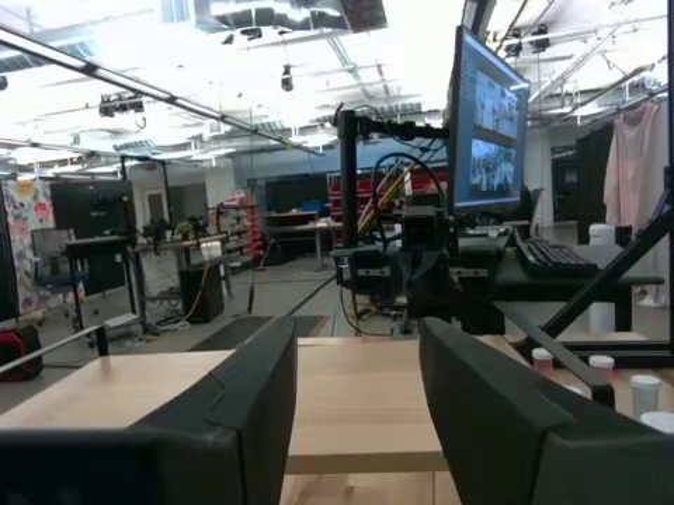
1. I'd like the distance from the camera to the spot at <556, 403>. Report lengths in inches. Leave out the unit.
2.6
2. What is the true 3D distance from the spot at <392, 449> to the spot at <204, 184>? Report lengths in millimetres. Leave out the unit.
5090
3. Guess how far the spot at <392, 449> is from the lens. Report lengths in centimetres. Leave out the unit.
25.7
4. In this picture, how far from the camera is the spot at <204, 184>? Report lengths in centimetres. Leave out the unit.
503.6
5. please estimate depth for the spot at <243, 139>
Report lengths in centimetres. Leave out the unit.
505.0
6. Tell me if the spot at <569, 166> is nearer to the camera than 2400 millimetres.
no
